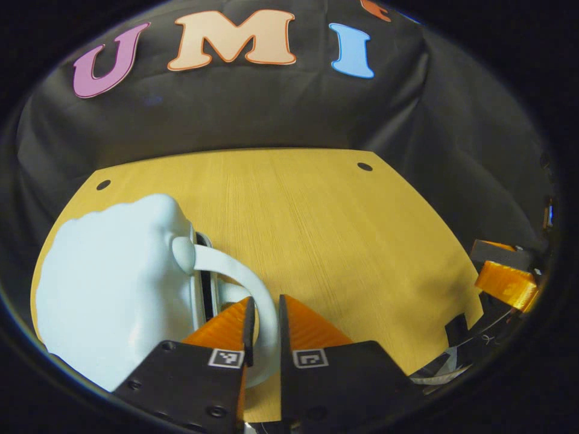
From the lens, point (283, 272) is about 28.7 cm away.
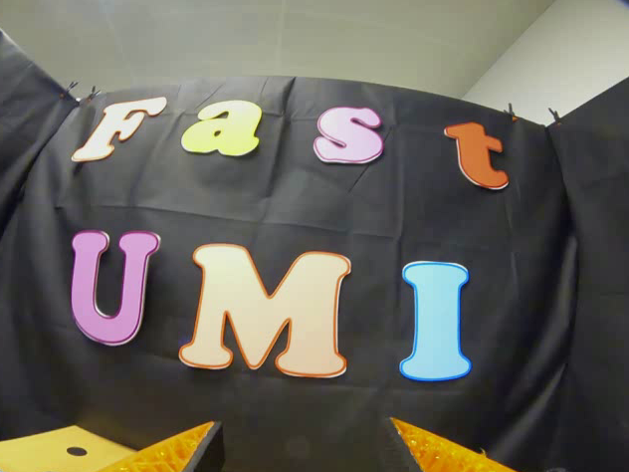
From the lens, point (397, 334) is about 66.5 cm away.
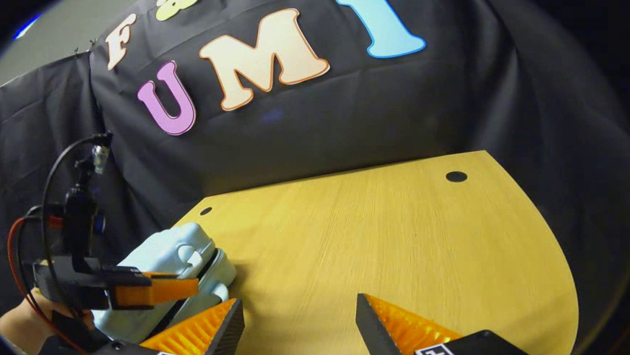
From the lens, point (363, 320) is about 11.8 cm away.
